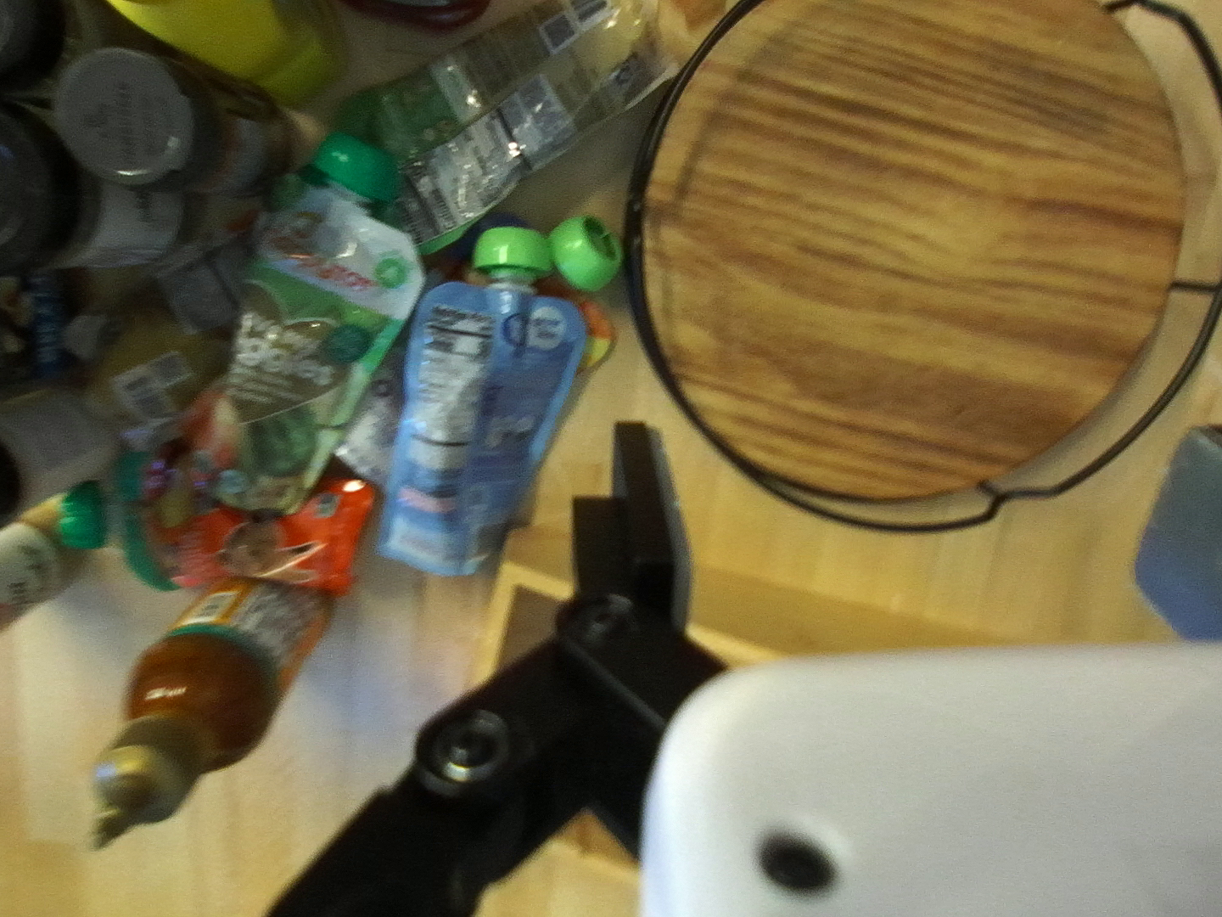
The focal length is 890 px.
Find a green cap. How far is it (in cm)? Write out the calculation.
Position in the image: (512, 250)
Opposite edges: (476, 247), (550, 255)
Size in pixels = sqrt((550 - 476)^2 + (255 - 247)^2) = 74 px
Physical size: about 3.1 cm
Depth = focal length * physical size / size in pixels = 890 * 3.1 / 74 = 37.3 cm
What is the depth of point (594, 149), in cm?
38.3
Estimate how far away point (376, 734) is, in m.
0.510
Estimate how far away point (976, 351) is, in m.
0.397
